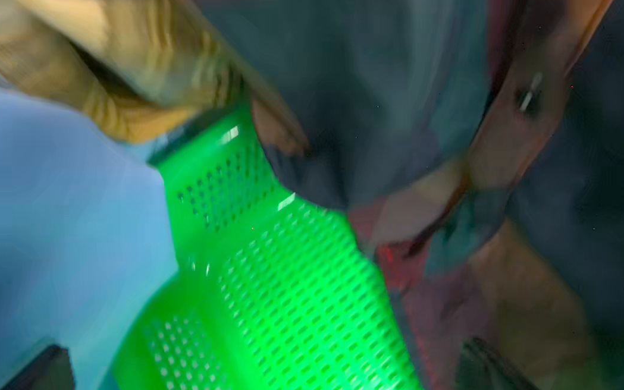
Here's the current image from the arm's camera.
The real-world distance between the spot at column 119, row 43 and the spot at column 502, row 148 is approximately 19 cm.
The spot at column 502, row 148 lies at roughly 22 cm from the camera.
The depth of the spot at column 49, row 387 is 9 cm.
In camera coordinates, the spot at column 348, row 266 has a depth of 33 cm.
From where the picture was taken, the spot at column 119, row 43 is about 15 cm away.
